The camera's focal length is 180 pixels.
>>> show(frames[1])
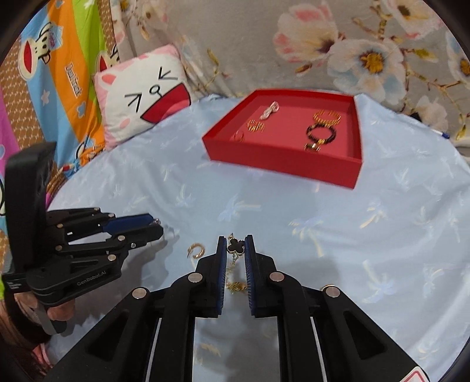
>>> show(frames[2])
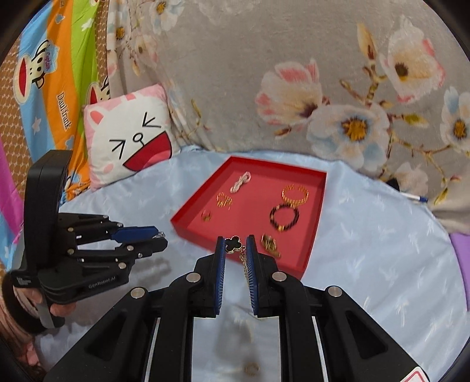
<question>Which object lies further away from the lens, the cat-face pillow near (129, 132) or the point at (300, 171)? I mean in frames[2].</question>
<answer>cat-face pillow near (129, 132)</answer>
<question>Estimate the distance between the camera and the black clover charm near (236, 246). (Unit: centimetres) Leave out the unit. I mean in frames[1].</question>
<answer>12.6</answer>
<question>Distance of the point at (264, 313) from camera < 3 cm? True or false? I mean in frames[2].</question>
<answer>false</answer>
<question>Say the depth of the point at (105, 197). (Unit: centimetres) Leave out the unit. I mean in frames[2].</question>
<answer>47.0</answer>
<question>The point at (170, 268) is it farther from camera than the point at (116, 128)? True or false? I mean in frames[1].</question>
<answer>false</answer>
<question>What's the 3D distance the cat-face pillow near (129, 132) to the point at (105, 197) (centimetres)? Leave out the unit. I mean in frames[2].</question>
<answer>22.9</answer>
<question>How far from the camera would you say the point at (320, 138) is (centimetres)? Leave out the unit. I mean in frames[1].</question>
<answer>29.0</answer>
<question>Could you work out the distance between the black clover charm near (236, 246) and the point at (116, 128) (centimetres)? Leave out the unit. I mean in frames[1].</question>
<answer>59.1</answer>
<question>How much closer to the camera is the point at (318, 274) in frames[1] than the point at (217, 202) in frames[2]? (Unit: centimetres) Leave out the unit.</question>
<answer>25.8</answer>
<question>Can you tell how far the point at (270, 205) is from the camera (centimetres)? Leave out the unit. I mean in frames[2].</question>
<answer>37.6</answer>
